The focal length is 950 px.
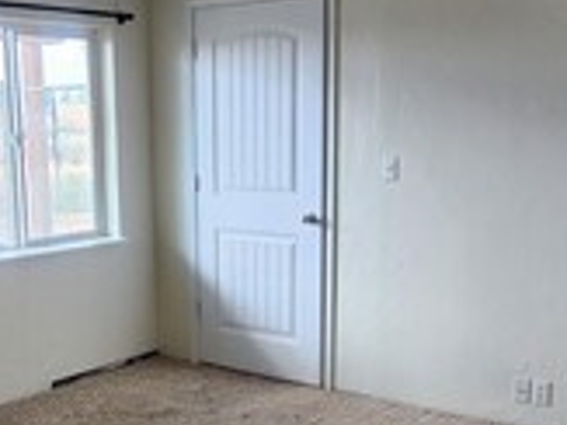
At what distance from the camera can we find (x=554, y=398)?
162 inches

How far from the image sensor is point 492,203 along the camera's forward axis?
13.8 feet

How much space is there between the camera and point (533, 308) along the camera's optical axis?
4.13 meters

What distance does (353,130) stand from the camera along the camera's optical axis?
458cm

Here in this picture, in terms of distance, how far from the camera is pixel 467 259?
14.1 feet

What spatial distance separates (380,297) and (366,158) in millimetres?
659

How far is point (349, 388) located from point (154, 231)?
143 cm

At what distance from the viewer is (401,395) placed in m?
4.55

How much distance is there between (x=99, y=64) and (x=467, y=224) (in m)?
2.06

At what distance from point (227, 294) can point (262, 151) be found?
809mm

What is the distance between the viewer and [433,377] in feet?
14.6

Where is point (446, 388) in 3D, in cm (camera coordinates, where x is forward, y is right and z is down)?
(440, 74, 82)

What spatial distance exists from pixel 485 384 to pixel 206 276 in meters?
1.65

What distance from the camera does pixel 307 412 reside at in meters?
4.39

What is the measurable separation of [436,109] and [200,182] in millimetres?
1395

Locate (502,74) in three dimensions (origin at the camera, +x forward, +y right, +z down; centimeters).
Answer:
(415, 90, -55)

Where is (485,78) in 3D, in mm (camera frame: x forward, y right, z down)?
(4187, 833, -545)

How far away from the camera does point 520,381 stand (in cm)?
419
